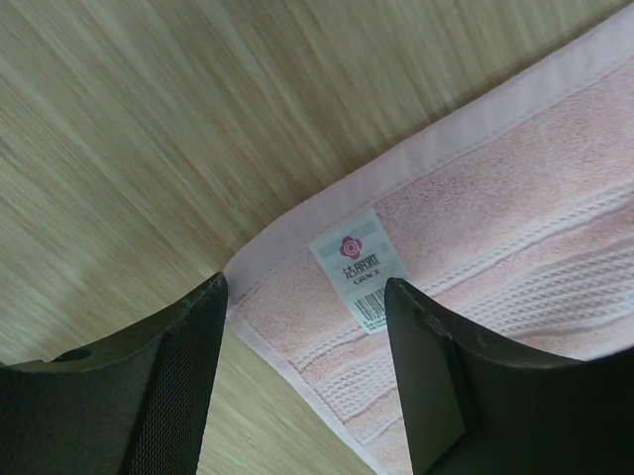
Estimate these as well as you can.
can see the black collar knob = False
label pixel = (361, 266)
